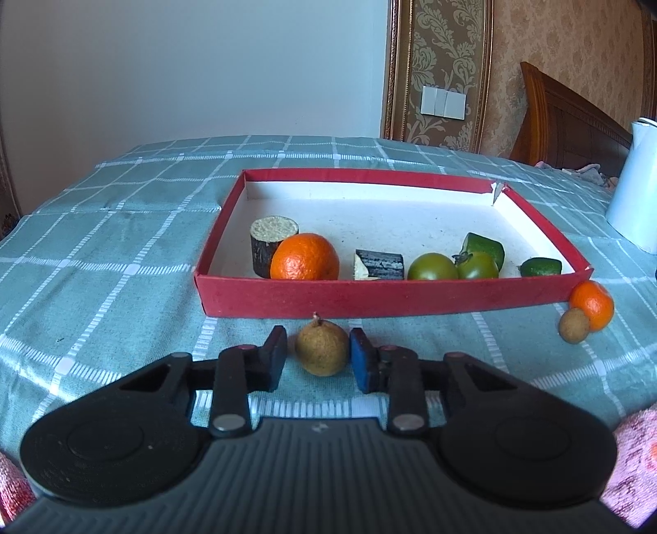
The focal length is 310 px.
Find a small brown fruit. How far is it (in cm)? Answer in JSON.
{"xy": [322, 344], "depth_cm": 13.2}
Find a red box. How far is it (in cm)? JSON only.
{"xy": [359, 208], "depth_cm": 30.7}
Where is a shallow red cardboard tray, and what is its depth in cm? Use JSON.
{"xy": [247, 295], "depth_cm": 16.5}
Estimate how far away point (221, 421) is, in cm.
6.0
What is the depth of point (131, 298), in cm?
18.8
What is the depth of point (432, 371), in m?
0.089
